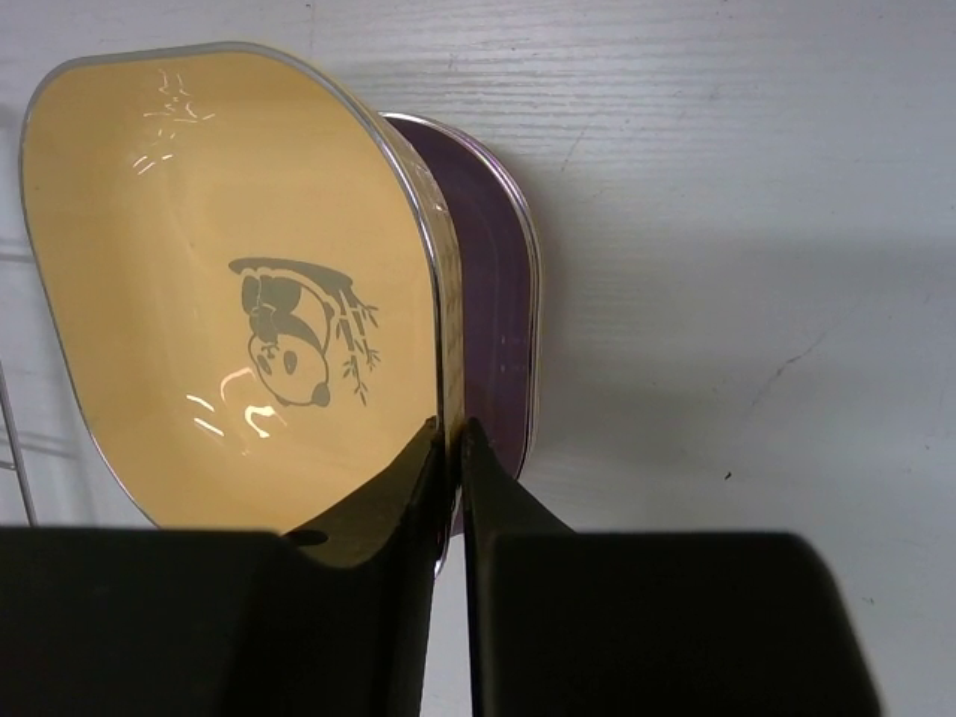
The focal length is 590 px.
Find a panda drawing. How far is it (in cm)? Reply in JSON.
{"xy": [303, 306], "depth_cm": 17.3}
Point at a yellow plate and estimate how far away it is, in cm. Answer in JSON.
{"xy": [244, 238], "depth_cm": 17.2}
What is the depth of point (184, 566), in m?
0.032
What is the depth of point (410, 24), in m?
0.204
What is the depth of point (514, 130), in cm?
20.5
